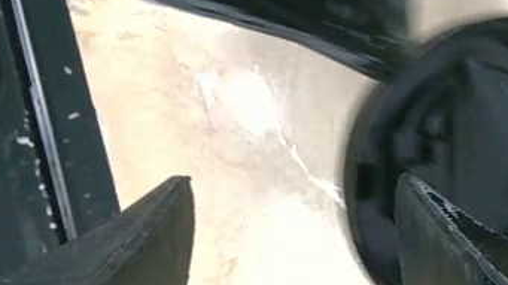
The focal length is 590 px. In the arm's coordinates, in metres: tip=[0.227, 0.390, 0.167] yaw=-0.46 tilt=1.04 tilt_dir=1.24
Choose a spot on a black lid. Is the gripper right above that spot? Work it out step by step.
Black lid: pixel (496, 117)
Where the gripper would land: (360, 196)
Offset right in the picture ≈ 0.054 m
Offset up in the picture ≈ 0.021 m
Picture right, in the arm's axes = (cos(yaw), sin(yaw)) = (cos(-0.46), sin(-0.46)) = (0.896, -0.444)
Picture up, in the arm's axes = (-sin(yaw), cos(yaw)) = (0.444, 0.896)
Move = offset right × picture right + offset up × picture up = 0.054 × (0.896, -0.444) + 0.021 × (0.444, 0.896) = (0.058, -0.005) m
Goal = tip + move = (0.227, 0.390) + (0.058, -0.005) = (0.285, 0.385) m
Length of the move = √(0.058² + (-0.005)²) = 0.058 m
Lined up (within 0.02 m)? 0.058 ≥ 0.02, so no
